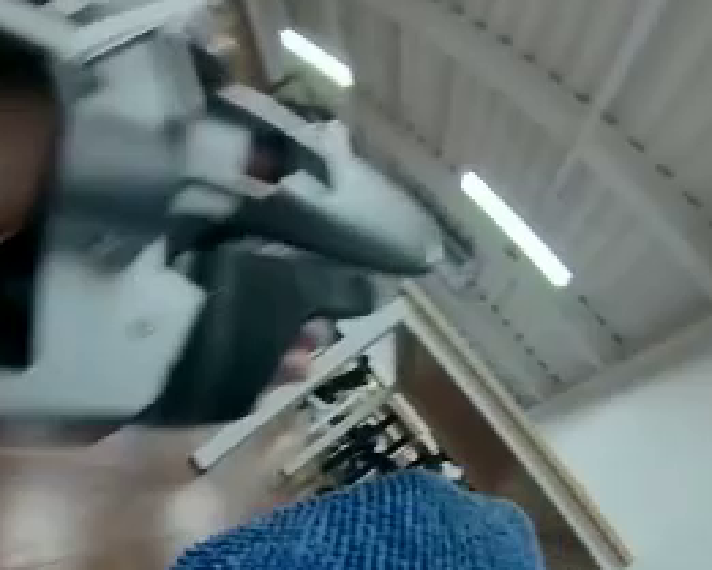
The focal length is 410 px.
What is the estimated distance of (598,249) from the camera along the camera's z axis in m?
2.951

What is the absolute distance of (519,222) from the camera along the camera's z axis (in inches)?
114.95

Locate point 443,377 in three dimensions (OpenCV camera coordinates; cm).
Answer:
(23.2, 24.0, 106.9)

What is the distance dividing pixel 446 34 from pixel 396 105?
1.270 meters

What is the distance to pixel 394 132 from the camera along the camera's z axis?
13.939 ft

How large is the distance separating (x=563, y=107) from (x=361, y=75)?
2.388 metres

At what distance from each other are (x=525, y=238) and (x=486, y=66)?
119.8cm

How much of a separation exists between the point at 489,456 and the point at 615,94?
2.295 metres

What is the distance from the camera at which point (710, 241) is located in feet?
6.639

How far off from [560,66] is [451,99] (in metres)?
1.095

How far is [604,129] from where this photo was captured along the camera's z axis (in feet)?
7.821

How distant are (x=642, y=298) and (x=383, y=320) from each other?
2664mm

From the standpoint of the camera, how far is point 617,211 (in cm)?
262.0

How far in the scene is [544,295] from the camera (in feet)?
11.793

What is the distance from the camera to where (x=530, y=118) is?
9.429 feet

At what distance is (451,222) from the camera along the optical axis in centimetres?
432.5

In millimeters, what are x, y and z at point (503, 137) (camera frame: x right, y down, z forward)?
(1107, -1179, 3212)

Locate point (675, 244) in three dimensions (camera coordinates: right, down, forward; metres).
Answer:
(1.841, -0.350, 2.137)
